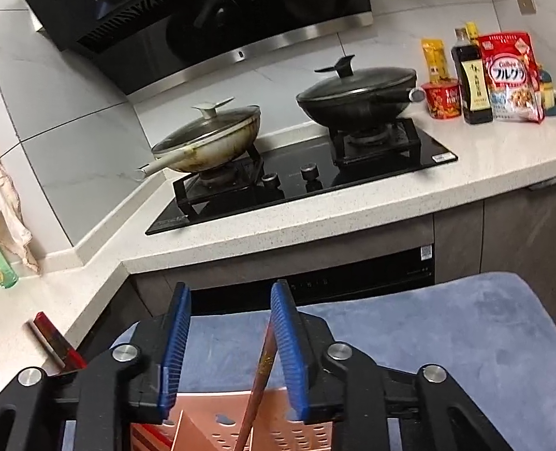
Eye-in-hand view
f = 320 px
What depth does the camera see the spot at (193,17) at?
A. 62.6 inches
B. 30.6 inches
B. 30.6 inches
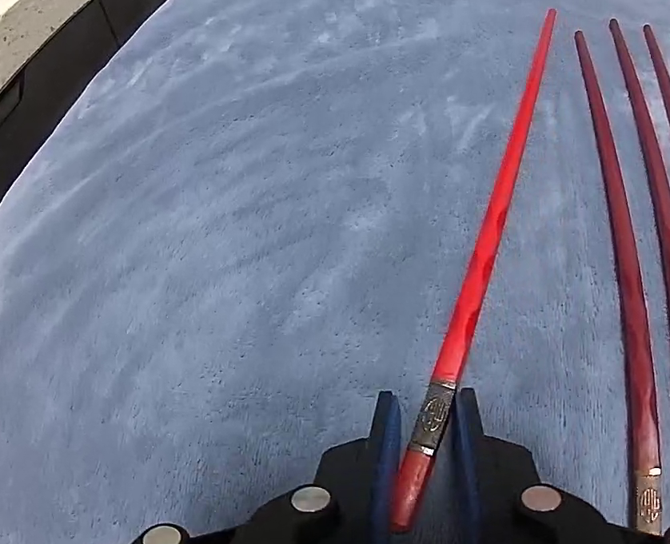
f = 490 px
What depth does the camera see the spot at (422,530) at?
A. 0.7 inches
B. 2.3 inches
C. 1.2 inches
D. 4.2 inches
D. 4.2 inches
